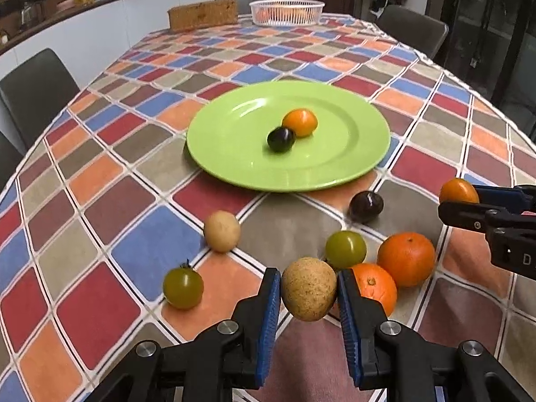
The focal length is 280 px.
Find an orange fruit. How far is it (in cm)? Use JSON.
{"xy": [301, 123], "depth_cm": 27.6}
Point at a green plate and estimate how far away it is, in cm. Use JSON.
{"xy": [343, 166], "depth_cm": 24.7}
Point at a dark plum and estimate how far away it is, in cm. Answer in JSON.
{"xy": [365, 206], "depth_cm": 21.2}
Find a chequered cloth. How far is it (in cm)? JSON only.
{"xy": [133, 297], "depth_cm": 16.4}
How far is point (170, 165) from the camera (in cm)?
26.2
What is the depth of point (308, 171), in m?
0.242
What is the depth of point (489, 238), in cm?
12.1
